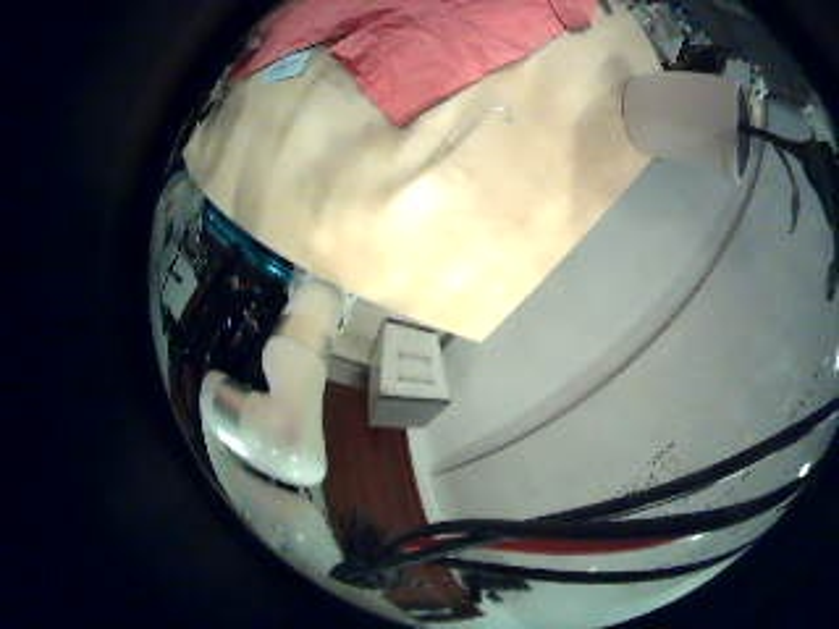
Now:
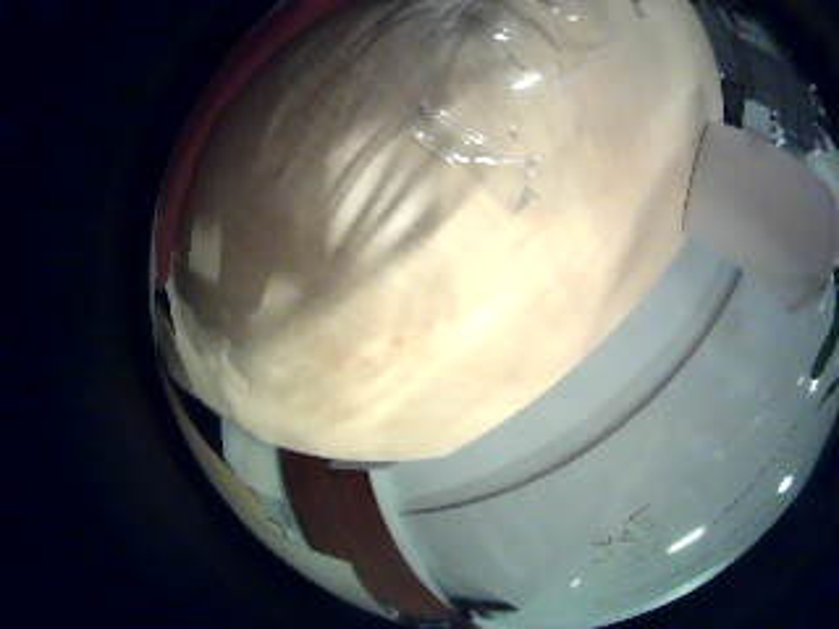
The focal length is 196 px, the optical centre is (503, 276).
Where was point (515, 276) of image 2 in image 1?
[510, 150]
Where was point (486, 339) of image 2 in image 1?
[502, 183]
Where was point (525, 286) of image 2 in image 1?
[516, 156]
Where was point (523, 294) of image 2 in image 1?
[516, 160]
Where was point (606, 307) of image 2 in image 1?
[577, 191]
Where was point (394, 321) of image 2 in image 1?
[466, 162]
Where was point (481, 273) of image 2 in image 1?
[497, 146]
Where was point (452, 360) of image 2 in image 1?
[487, 193]
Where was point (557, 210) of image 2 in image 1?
[522, 125]
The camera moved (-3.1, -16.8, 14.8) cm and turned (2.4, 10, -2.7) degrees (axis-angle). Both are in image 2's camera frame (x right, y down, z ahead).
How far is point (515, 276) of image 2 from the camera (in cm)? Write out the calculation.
Same point in image 1: (510, 150)
Lens distortion: too large to triangulate
Estimated depth ≈ 10.6 cm
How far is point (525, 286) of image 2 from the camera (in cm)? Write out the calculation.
Same point in image 1: (516, 156)
Lens distortion: too large to triangulate
Estimated depth ≈ 11.5 cm
